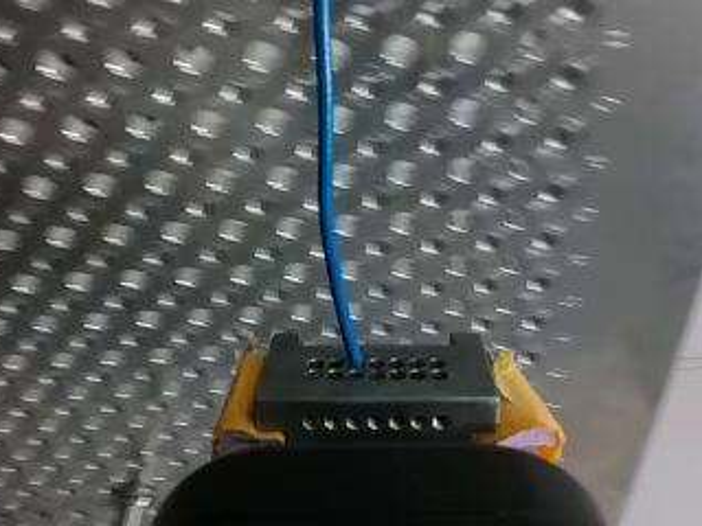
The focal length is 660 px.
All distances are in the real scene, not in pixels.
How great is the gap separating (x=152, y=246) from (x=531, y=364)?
0.16 meters

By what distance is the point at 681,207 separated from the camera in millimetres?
228

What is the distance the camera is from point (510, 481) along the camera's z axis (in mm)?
79

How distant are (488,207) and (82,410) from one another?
7.70 inches

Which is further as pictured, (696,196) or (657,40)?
(696,196)

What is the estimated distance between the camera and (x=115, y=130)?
21.0cm

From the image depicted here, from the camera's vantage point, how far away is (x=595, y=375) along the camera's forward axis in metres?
0.28

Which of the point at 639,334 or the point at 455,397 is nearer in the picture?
the point at 455,397

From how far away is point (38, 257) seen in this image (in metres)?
0.24

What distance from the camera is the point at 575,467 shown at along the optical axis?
1.047ft

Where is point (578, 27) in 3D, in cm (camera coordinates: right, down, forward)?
(6.5, -6.8, 19.1)

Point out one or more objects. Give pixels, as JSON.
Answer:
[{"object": "blue cable", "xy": [327, 165]}]

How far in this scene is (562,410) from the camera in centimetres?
29.3

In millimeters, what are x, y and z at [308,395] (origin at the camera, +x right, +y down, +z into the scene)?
(-7, 22, 110)

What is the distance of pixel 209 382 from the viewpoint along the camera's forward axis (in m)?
0.28

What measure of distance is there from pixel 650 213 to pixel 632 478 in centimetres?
16.2

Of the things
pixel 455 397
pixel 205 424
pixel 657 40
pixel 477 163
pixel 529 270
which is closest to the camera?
pixel 455 397
